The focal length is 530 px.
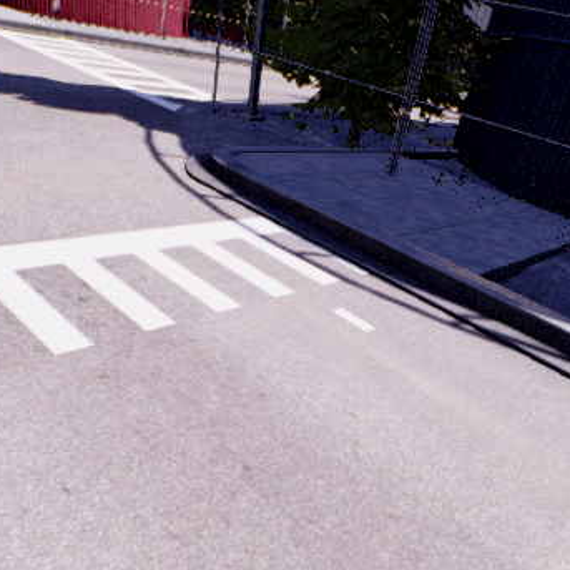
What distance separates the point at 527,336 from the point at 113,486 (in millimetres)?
4268

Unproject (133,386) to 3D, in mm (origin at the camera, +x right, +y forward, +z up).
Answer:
(-1026, 3764, -724)

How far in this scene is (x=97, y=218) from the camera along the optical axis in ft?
21.3

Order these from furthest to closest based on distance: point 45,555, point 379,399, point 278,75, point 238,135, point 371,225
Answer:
point 278,75 → point 238,135 → point 371,225 → point 379,399 → point 45,555

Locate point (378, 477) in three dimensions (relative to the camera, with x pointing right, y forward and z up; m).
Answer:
(0.60, 3.23, -1.24)

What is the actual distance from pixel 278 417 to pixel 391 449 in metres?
0.82

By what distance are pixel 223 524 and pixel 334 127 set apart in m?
12.9

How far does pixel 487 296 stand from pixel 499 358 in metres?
0.97

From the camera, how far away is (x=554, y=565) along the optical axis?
108 inches

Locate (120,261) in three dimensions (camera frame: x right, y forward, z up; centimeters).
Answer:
(-158, 555, 18)

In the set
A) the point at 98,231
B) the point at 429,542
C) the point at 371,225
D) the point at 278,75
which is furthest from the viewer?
the point at 278,75

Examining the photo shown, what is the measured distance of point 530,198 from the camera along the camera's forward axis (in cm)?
1091

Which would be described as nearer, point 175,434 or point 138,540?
point 138,540

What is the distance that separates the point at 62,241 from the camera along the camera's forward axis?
18.9ft

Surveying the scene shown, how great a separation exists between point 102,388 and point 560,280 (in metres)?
6.09

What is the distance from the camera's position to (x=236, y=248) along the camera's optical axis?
6.38 metres

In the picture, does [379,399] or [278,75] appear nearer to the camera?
[379,399]

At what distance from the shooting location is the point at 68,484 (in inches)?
114

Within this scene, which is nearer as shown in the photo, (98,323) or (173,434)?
(173,434)

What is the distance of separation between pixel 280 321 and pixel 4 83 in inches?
406

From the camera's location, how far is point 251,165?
29.4 ft

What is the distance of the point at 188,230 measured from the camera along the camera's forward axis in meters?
6.65

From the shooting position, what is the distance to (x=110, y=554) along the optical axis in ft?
8.32
